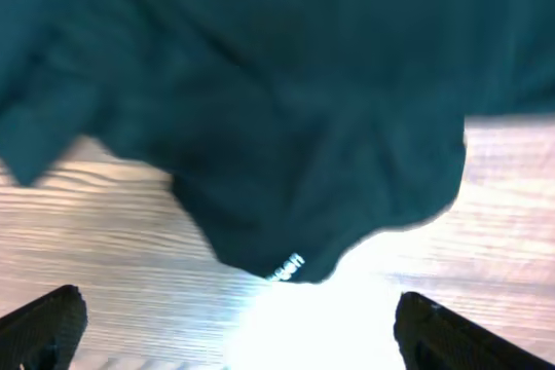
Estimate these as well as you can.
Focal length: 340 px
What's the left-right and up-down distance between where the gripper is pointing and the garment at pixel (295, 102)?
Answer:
3.6 cm right, 2.5 cm up
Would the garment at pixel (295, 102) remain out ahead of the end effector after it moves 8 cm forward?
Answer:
yes
